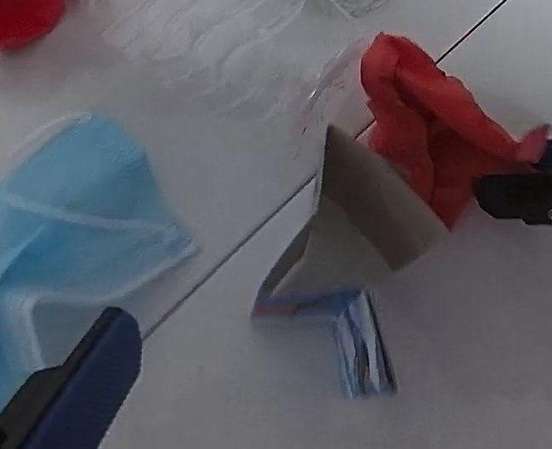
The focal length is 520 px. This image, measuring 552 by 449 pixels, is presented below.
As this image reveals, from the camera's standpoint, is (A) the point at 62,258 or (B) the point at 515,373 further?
(B) the point at 515,373

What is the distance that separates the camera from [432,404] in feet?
0.590

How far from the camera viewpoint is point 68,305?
15.5cm

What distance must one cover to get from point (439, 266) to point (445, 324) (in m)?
0.023

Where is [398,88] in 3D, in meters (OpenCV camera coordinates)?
(0.042, -0.047, 0.175)

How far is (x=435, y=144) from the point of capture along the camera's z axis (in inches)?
7.46

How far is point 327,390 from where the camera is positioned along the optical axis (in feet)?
0.596

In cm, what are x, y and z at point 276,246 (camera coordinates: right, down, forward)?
(0.0, 0.8, 20.0)

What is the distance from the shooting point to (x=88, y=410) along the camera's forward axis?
0.307ft

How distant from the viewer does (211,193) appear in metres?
0.207

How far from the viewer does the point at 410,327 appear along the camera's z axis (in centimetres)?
18.9

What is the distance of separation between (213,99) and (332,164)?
8.6 centimetres

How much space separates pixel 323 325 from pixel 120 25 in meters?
0.169

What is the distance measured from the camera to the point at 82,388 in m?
0.093

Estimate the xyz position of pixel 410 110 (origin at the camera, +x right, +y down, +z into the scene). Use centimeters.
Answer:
(4.7, -4.1, 17.9)

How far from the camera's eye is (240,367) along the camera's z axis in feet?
0.604

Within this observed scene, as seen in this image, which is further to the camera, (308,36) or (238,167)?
(308,36)

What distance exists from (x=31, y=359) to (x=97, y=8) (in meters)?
0.176

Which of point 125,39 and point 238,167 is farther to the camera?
point 125,39

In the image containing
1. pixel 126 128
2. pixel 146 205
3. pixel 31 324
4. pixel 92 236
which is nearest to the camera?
pixel 31 324

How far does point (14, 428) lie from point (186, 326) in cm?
11.2

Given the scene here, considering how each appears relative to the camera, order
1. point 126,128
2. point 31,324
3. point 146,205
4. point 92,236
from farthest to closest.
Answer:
point 126,128, point 146,205, point 92,236, point 31,324
